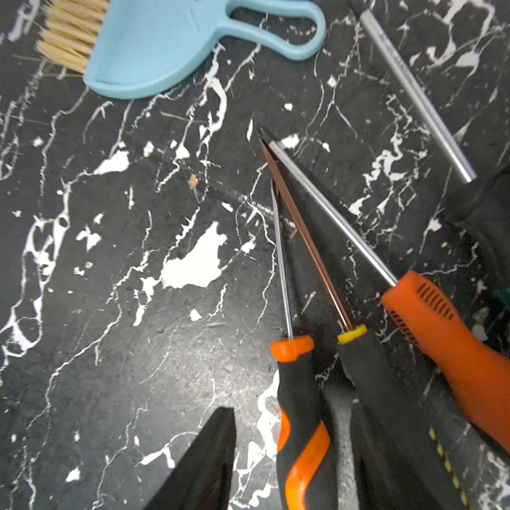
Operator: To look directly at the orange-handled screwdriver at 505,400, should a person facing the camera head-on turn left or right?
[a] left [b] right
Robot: [a] left
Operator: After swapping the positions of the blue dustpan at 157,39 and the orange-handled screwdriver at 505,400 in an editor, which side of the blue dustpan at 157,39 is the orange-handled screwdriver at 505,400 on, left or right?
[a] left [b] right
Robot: [a] left
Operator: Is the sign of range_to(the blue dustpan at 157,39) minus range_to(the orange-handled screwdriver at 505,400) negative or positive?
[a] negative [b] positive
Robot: [b] positive
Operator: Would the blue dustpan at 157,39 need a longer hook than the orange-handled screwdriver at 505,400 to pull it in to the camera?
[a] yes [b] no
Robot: [a] yes
